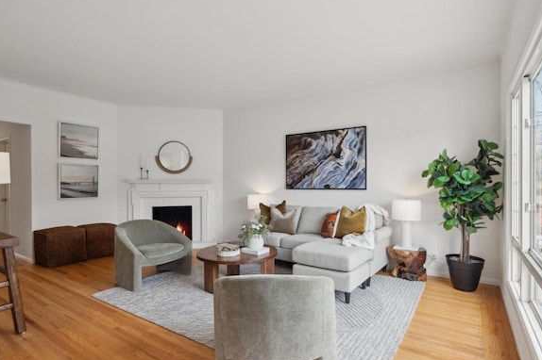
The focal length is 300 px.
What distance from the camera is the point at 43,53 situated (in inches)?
133

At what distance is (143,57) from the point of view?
3.49 m

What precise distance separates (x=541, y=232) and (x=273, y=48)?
2806 millimetres

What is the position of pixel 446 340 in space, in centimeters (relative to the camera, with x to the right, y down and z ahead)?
(136, 125, 228)

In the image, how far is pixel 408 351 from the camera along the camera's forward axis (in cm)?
216

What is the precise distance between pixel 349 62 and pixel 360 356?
303 cm

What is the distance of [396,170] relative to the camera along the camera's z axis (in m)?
4.07

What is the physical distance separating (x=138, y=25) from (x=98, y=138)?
3.21m

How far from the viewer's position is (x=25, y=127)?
15.3 ft

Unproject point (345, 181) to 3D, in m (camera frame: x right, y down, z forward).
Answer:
(1.12, 0.02, 4.49)

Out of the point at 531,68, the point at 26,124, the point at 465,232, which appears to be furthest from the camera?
the point at 26,124

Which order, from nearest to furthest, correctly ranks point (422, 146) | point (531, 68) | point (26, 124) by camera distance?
point (531, 68) → point (422, 146) → point (26, 124)

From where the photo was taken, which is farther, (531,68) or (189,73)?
(189,73)

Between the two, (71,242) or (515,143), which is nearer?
(515,143)

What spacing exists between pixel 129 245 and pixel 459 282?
3691 millimetres

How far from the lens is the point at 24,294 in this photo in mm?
3348

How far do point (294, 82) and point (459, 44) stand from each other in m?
2.04

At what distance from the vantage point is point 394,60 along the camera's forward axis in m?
3.46

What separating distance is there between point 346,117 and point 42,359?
4.22 m

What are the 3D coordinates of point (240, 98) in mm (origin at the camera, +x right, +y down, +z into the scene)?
(-511, -1384, 5124)

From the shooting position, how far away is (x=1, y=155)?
2.58m

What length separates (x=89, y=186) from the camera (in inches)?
206
